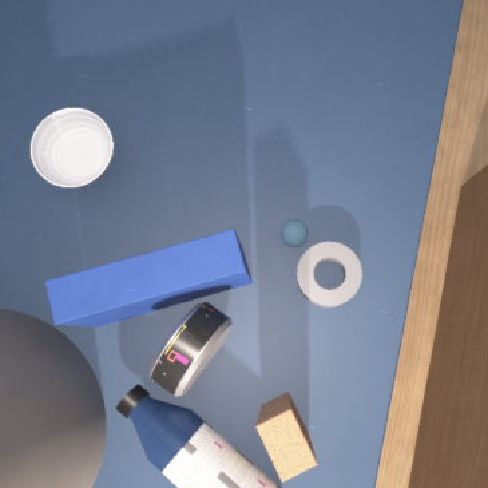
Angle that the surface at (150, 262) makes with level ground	0°
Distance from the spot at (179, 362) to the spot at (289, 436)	10.9 cm
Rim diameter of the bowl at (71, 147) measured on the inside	7.8 cm
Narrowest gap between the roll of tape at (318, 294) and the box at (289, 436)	9.0 cm
